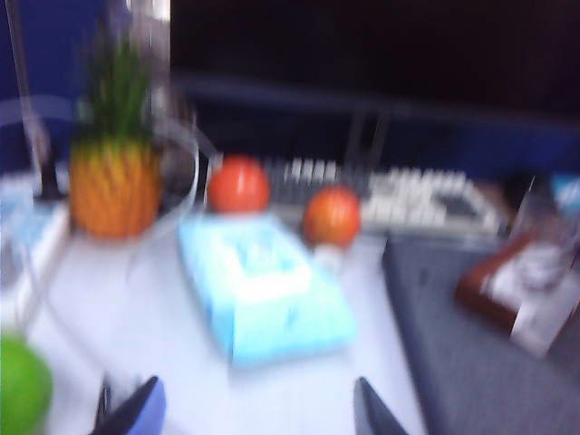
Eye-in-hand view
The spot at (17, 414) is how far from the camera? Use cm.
23.4 centimetres or so.
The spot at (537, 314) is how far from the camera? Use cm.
42.0 centimetres or so.
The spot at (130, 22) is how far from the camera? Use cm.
51.0 centimetres or so.
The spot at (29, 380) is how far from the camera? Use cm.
24.2 centimetres or so.
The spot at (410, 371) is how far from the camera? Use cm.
37.2 centimetres or so.
